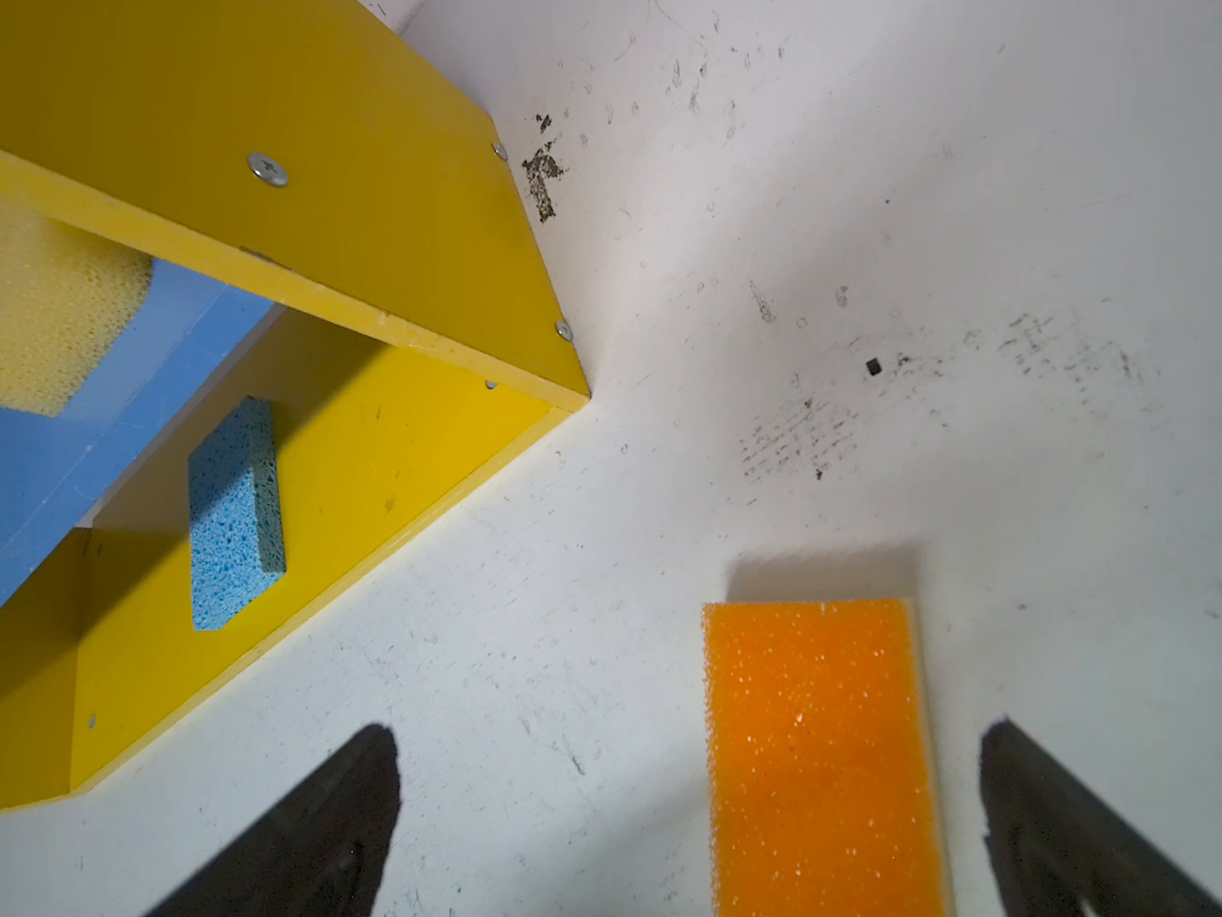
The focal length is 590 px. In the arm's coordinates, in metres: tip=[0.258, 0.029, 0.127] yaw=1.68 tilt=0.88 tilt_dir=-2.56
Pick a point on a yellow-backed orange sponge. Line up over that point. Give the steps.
Yellow-backed orange sponge: pixel (819, 764)
Spot straight below the gripper: (850, 687)
Error right in the image ~ -0.011 m
Error up in the image ~ -0.021 m
Image right, in the arm's axes = (cos(yaw), sin(yaw)) = (cos(1.68), sin(1.68)) = (-0.109, 0.994)
Image up, in the arm's axes = (-sin(yaw), cos(yaw)) = (-0.994, -0.109)
Move = error right * image right + error up * image up = -0.011 * (-0.109, 0.994) + (-0.021) * (-0.994, -0.109) = (0.022, -0.009) m
Goal = tip + move = (0.258, 0.029) + (0.022, -0.009) = (0.280, 0.020) m
Length of the move = sqrt(0.022**2 + (-0.009)**2) = 0.024 m
Lined up already (within 0.02 m)? 0.024 >= 0.02, so no
